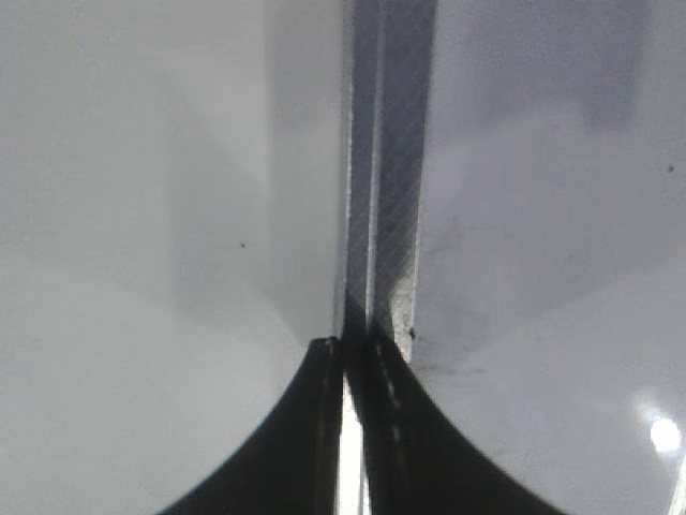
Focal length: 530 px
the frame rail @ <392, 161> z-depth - 11.0 cm
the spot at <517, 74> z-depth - 10.6 cm
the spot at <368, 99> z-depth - 10.6 cm
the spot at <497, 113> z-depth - 10.8 cm
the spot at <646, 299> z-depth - 12.3 cm
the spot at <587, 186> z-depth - 11.4 cm
